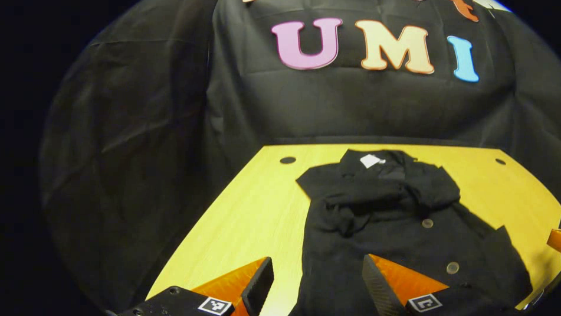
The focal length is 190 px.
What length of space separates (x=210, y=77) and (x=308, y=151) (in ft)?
2.152

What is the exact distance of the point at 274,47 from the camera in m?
0.715

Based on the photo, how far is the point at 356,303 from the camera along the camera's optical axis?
0.142m

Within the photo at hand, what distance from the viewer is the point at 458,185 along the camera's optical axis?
0.995 feet

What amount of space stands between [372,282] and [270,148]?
0.667m

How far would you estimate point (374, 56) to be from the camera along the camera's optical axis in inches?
23.47

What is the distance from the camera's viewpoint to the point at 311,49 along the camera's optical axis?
67.3 centimetres

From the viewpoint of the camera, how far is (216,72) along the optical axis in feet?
2.698

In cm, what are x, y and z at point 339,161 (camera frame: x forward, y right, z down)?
(54.1, 17.6, 1.1)

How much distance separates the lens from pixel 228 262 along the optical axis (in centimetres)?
24.9

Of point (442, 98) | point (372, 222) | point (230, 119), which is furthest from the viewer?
point (230, 119)

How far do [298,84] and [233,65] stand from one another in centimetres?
36.0

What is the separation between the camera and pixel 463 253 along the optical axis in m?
0.139

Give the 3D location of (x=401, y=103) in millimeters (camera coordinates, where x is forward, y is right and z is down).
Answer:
(651, 503, -286)

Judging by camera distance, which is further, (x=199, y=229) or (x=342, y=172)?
(x=342, y=172)

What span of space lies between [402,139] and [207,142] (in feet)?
2.985

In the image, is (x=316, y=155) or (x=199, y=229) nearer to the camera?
(x=199, y=229)

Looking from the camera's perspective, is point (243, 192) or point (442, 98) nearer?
point (243, 192)

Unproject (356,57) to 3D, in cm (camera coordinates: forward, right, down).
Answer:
(62.6, 28.6, -48.4)

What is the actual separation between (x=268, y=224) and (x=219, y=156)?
673mm

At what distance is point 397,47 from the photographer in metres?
0.534

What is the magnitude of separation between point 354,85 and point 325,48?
23.0 cm

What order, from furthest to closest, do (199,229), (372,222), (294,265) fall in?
(199,229), (372,222), (294,265)
